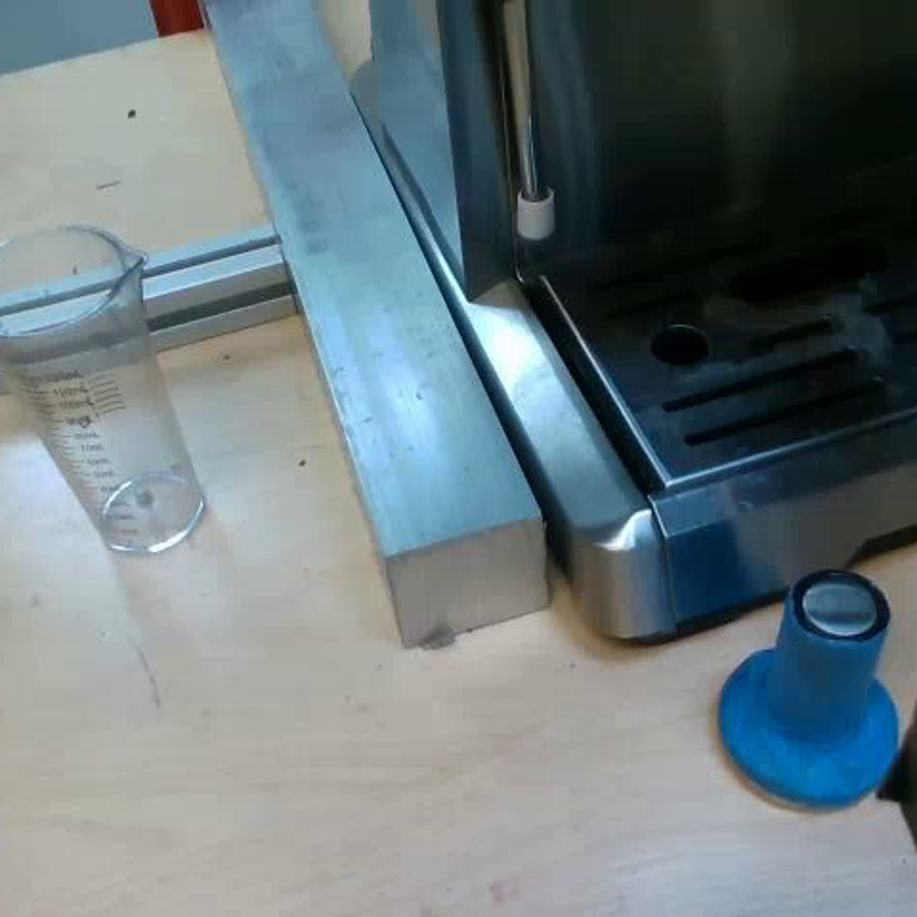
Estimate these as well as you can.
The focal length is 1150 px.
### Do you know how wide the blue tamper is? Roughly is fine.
Roughly 45mm.

